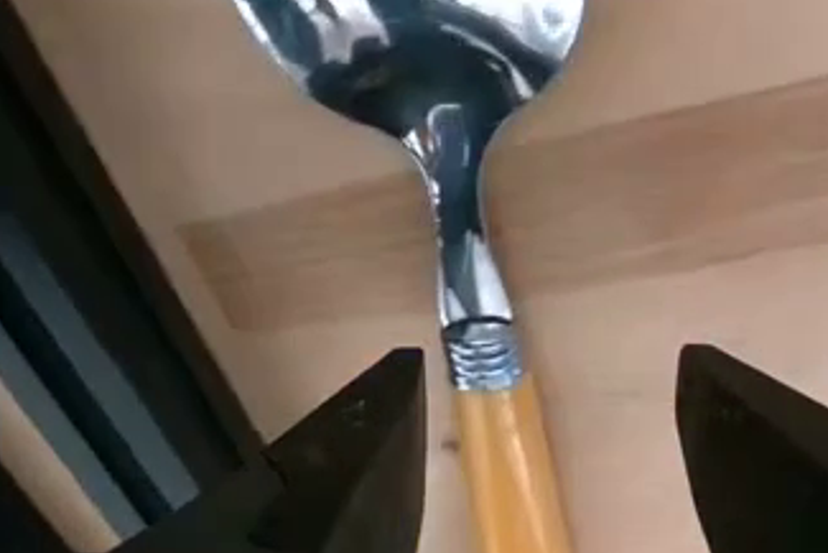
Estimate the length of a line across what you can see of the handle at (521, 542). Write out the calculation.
Actual size ~ 1.4 cm
Endpoints: (485, 550), (567, 533)
Size in pixels = sqrt((567 - 485)**2 + (550 - 533)**2) = 84 px
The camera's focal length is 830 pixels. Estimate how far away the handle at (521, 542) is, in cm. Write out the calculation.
Depth = focal length * actual size / size in pixels = 830 * 1.4 / 84 = 13.8 cm
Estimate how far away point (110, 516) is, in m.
0.125
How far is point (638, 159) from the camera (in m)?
0.110
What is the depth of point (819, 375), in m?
0.132
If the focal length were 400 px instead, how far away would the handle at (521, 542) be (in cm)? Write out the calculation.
Depth = focal length * actual size / size in pixels = 400 * 1.4 / 84 = 6.7 cm
